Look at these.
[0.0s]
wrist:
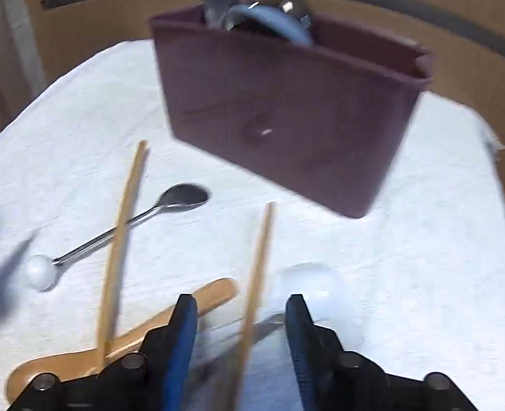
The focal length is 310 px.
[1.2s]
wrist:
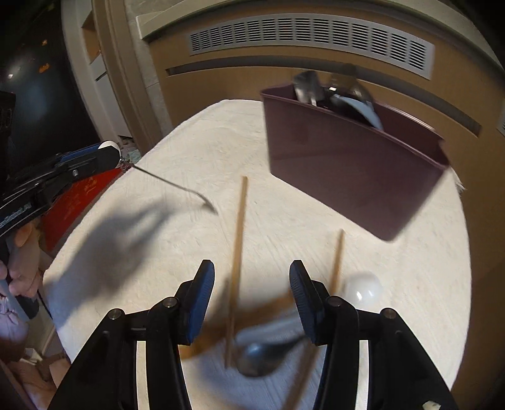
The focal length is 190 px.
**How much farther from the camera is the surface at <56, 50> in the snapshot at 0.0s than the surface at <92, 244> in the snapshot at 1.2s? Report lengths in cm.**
33.4

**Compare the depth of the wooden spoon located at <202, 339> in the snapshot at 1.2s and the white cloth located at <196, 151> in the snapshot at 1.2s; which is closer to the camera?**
wooden spoon

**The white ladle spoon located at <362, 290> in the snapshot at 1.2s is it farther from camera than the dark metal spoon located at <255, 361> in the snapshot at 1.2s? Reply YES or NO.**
YES

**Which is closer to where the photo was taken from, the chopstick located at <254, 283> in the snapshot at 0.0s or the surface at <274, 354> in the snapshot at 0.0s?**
surface at <274, 354> in the snapshot at 0.0s

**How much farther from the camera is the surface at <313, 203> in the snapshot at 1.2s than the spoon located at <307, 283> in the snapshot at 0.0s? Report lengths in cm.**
4.4

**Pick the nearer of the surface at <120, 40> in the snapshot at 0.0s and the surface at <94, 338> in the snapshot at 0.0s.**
surface at <94, 338> in the snapshot at 0.0s

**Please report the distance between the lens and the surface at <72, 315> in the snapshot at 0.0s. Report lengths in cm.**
14.6

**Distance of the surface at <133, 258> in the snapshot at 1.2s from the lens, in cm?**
18.4

